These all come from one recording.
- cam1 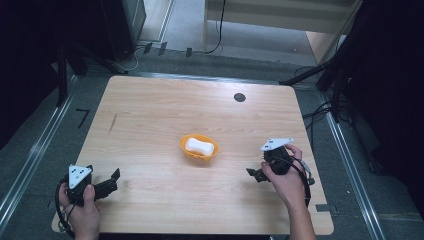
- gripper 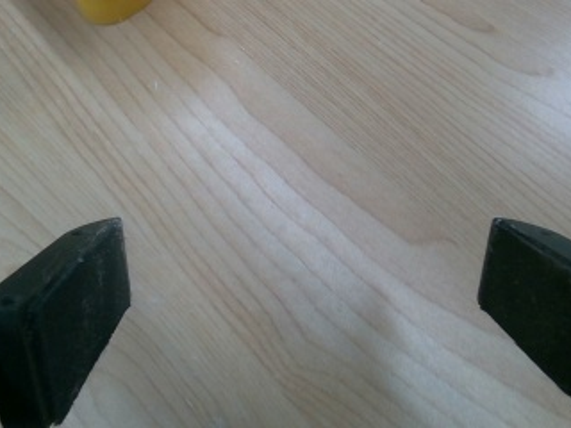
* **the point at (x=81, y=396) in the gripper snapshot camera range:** 13 cm
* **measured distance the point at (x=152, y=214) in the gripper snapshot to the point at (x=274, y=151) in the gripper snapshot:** 6 cm
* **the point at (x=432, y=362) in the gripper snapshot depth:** 14 cm
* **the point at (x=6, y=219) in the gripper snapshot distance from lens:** 15 cm
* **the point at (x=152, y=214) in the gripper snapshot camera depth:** 15 cm
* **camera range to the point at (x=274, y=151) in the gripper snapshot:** 16 cm
